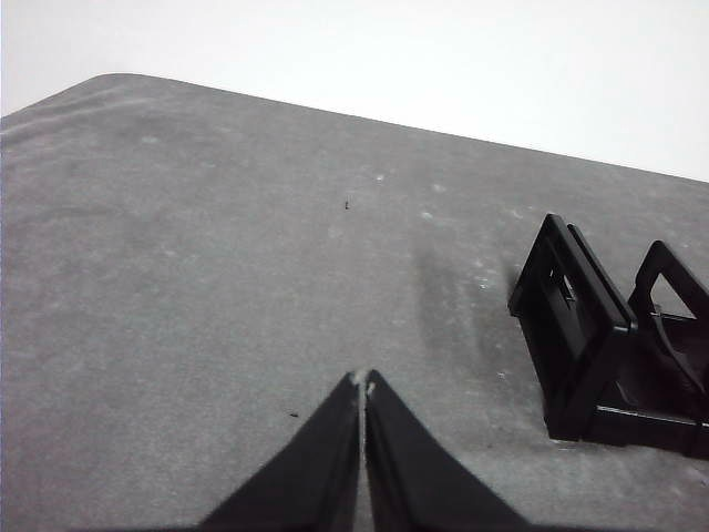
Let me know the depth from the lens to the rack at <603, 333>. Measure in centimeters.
The camera is 24.1 cm from the rack at <603, 333>.

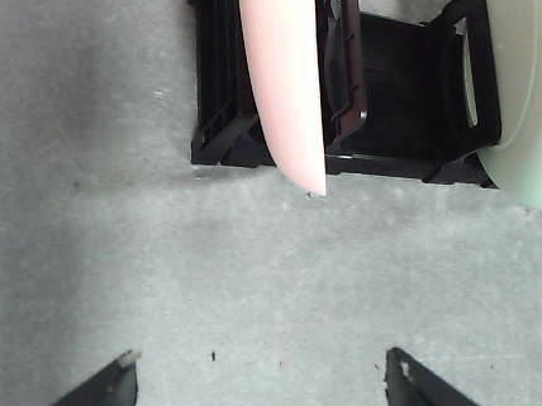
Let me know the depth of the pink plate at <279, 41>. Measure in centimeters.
The camera is 22.1 cm from the pink plate at <279, 41>.

